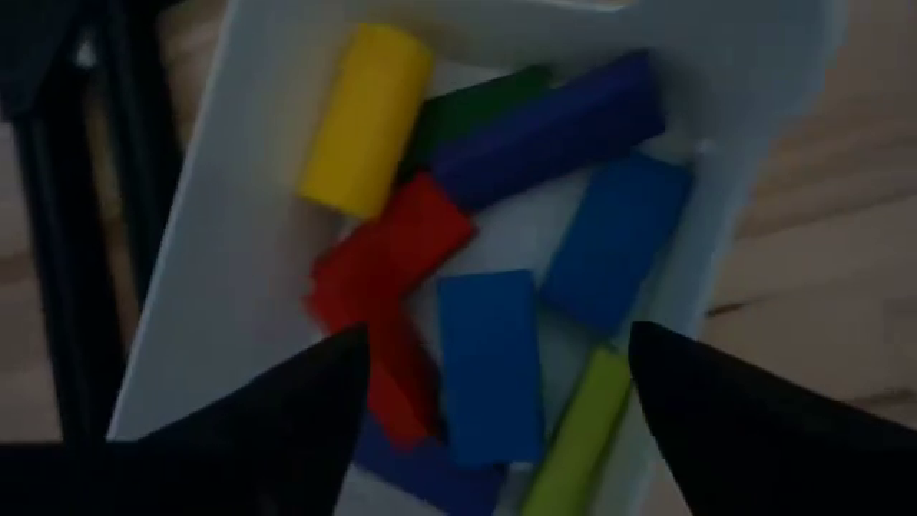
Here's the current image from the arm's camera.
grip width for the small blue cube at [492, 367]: 2.8 cm.
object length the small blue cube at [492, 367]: 5.5 cm.
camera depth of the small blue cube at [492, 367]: 13.8 cm.
